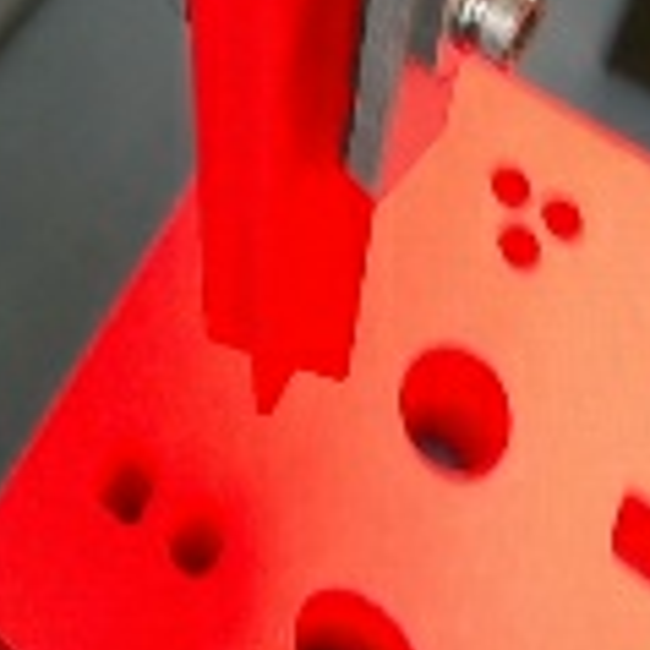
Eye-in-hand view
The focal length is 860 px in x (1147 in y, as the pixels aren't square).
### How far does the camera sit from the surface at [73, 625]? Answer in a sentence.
The camera is 0.241 m from the surface at [73, 625].

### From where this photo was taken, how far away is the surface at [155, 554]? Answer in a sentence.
I'd say 0.252 m.

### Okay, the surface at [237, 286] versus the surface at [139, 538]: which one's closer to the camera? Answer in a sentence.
That's the surface at [237, 286].

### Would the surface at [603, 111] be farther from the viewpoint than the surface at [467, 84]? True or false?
True

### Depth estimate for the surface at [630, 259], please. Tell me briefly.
Depth: 0.313 m.

